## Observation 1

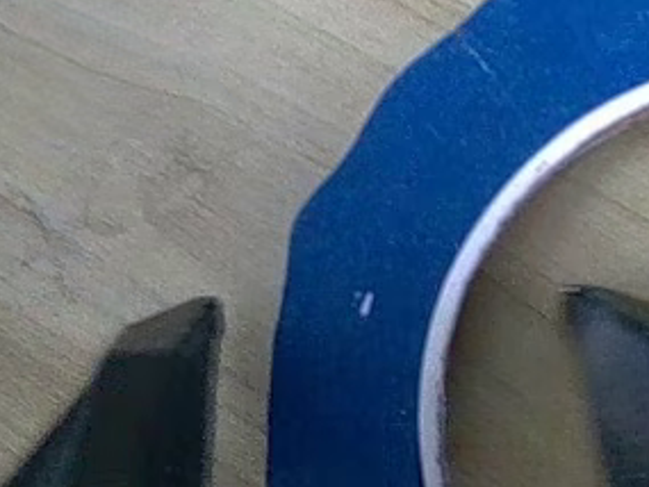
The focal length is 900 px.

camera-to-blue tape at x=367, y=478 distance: 101 mm
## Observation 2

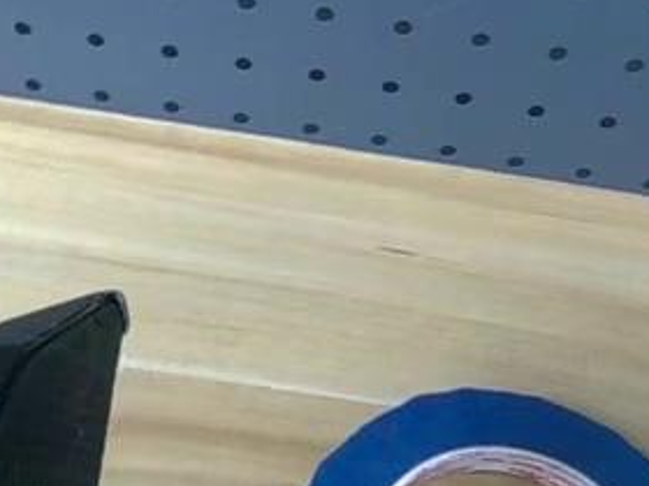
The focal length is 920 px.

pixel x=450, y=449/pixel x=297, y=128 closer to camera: Pixel x=450, y=449
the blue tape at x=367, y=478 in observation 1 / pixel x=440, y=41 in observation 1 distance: 51 mm
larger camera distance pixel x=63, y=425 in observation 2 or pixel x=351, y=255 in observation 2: Pixel x=351, y=255 in observation 2
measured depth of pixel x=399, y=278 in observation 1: 102 mm
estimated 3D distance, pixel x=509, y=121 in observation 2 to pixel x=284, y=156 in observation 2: 77 mm
